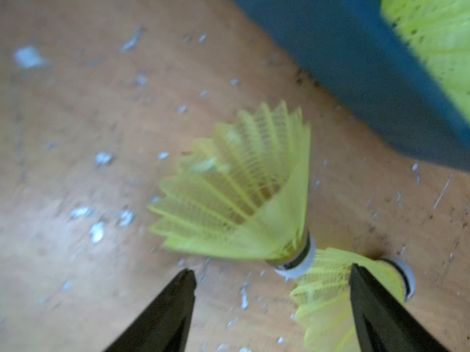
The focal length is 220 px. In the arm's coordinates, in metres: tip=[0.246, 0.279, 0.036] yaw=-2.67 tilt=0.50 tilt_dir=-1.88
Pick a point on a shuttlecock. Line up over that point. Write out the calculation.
Shuttlecock: at (232, 209)
Spot straight below the gripper: (250, 252)
Gap right in the image ≈ -0.010 m
Gap up in the image ≈ 0.023 m
Image right, in the arm's axes = (cos(yaw), sin(yaw)) = (cos(-2.67), sin(-2.67)) = (-0.891, -0.454)
Image up, in the arm's axes = (-sin(yaw), cos(yaw)) = (0.454, -0.891)
Move = gap right * image right + gap up * image up = -0.010 * (-0.891, -0.454) + 0.023 * (0.454, -0.891) = (0.019, -0.016) m
New position = tip + move = (0.246, 0.279) + (0.019, -0.016) = (0.265, 0.263) m
Length of the move = sqrt(0.019^2 + (-0.016)^2) = 0.025 m
Already lined up (within 0.02 m)? 0.025 >= 0.02, so no
